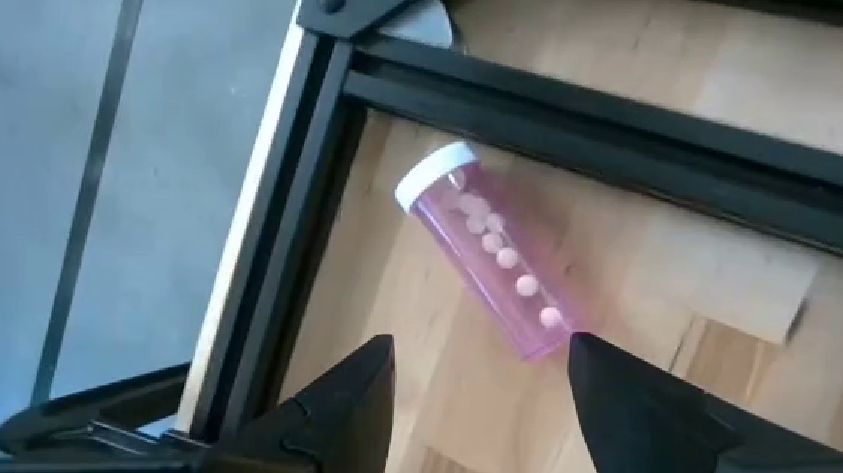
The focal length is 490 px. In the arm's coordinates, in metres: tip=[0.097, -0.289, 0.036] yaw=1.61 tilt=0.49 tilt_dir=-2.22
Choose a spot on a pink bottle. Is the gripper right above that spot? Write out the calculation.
Pink bottle: pixel (490, 270)
Going straight down, the gripper lands at: (530, 322)
Gap right in the picture ~ -0.012 m
Gap up in the picture ~ 0.016 m
Picture right, in the arm's axes = (cos(yaw), sin(yaw)) = (cos(1.61), sin(1.61)) = (-0.039, 0.999)
Picture up, in the arm's axes = (-sin(yaw), cos(yaw)) = (-0.999, -0.039)
Move = gap right * picture right + gap up * picture up = -0.012 * (-0.039, 0.999) + 0.016 * (-0.999, -0.039) = (-0.016, -0.013) m
Goal = tip + move = (0.097, -0.289) + (-0.016, -0.013) = (0.081, -0.302) m
Length of the move = sqrt((-0.016)**2 + (-0.013)**2) = 0.021 m
Lined up (within 0.02 m)? 0.021 >= 0.02, so no
